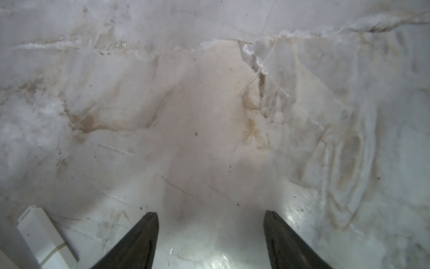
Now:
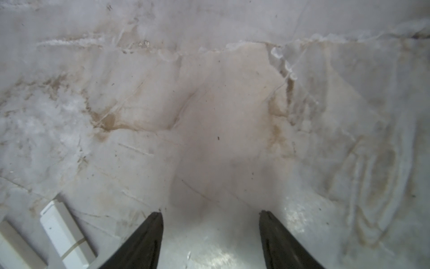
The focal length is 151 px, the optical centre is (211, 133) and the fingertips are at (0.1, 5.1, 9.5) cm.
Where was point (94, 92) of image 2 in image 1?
[72, 94]
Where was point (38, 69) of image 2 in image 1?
[14, 74]
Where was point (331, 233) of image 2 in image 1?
[306, 219]
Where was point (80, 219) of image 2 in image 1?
[60, 223]
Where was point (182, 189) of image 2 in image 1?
[162, 186]
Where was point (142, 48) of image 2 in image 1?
[119, 49]
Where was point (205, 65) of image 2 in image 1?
[181, 63]
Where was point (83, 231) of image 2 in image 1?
[63, 235]
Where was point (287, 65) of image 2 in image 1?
[258, 61]
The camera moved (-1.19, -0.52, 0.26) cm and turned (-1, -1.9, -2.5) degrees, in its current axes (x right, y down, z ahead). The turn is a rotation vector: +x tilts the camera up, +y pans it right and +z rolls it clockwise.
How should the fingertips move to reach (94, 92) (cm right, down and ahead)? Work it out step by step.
Match in image 1: (72, 94)
Lens distortion: small
Without the rotation = (72, 94) rotated by (1, 1.9, 2.5) degrees = (82, 87)
Disparity in x = 82 - 94 = -12 px
Pixels from centre = 82 - 211 = -129 px
Depth = (focal length × move right - pixels from centre × move ahead) / disparity = (151 × (-1.19) - (-129) × 0.26) / (-12) = (-179.69 - (-33.54)) / (-12) = -146.15 / (-12) = 12.2 cm
Right of the camera ≈ -9.5 cm
Down from the camera ≈ -3.1 cm
Offset = (right, down, depth) - fingertips = (-9.5, -3.1, 12.2) - (0.1, 5.1, 9.5) = (-9.6, -8.2, 2.7) cm
Between the fingers? no
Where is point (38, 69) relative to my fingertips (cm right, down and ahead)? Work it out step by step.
Match in image 1: (14, 74)
Lens distortion: small
Without the rotation = (14, 74) rotated by (1, 1.9, 2.5) degrees = (28, 65)
Disparity in x = 28 - 38 = -10 px
Pixels from centre = 28 - 211 = -183 px
Depth = (focal length × move right - pixels from centre × move ahead) / disparity = (151 × (-1.19) - (-183) × 0.26) / (-10) = (-179.69 - (-47.58)) / (-10) = -132.11 / (-10) = 13.2 cm
Right of the camera ≈ -15.2 cm
Down from the camera ≈ -5.2 cm
Offset = (right, down, depth) - fingertips = (-15.2, -5.2, 13.2) - (0.1, 5.1, 9.5) = (-15.3, -10.3, 3.7) cm
Between the fingers? no
